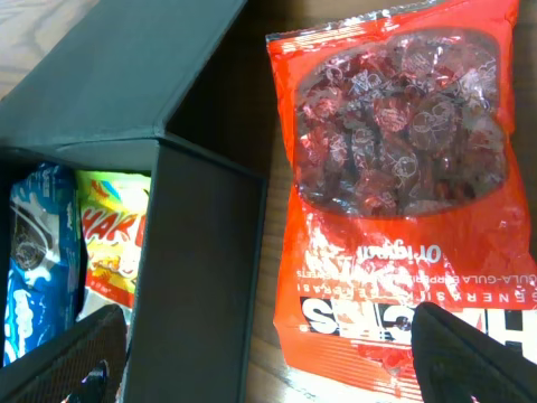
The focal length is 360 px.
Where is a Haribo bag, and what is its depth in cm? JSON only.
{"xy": [406, 235], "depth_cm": 13.7}
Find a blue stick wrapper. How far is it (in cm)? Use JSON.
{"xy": [44, 273], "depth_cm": 23.6}
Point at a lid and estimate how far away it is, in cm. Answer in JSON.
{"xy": [105, 87], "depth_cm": 19.4}
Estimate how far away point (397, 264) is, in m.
0.139
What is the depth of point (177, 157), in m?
0.155
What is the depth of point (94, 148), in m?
0.179
